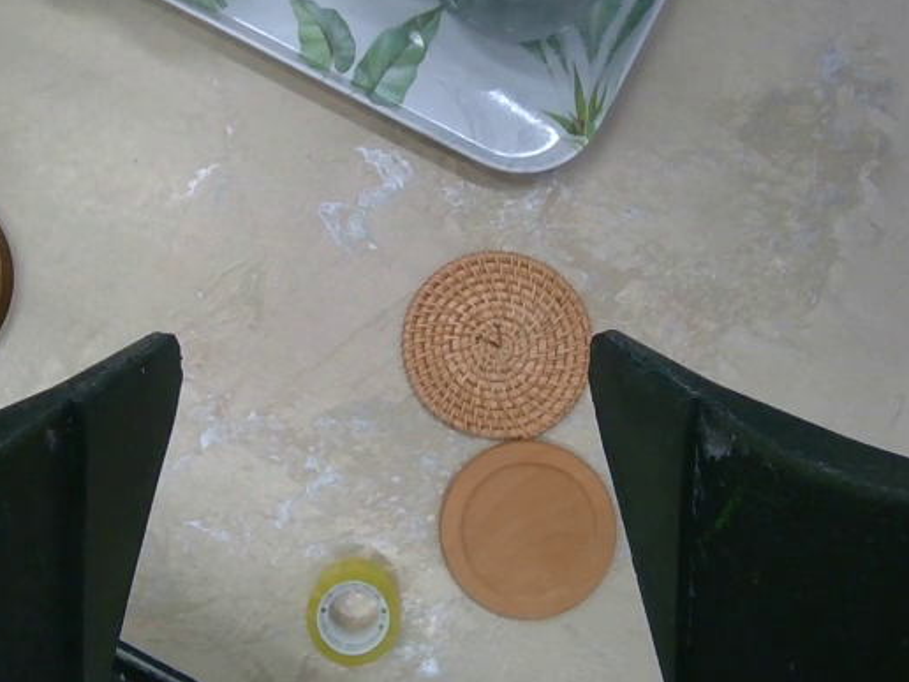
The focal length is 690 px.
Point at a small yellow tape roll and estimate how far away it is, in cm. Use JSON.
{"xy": [351, 647], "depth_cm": 34.2}
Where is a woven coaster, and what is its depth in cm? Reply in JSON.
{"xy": [495, 326], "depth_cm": 36.4}
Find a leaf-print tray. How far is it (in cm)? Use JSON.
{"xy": [319, 0], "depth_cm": 37.4}
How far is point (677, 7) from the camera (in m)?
0.38
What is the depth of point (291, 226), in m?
0.37
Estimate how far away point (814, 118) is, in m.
0.38
